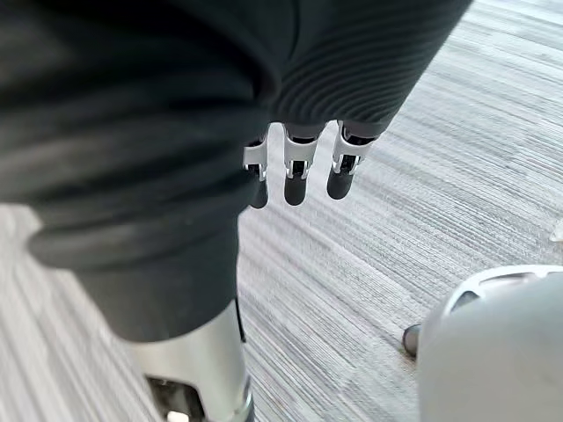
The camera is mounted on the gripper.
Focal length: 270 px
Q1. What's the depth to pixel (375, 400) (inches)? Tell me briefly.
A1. Somewhere near 17.9 inches.

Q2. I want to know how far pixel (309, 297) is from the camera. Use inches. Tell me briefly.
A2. 21.4 inches or so.

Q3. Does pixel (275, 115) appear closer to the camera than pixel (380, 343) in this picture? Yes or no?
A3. Yes

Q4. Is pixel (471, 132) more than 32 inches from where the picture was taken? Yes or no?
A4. No

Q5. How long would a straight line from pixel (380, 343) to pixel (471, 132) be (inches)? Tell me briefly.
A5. approx 17.6 inches

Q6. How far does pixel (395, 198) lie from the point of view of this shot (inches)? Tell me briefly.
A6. 21.2 inches or so.

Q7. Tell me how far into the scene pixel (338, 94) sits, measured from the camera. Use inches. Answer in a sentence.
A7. Pixel (338, 94) sits about 3.1 inches away.

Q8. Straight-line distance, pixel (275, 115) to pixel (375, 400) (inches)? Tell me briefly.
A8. Around 20.8 inches, point to point.

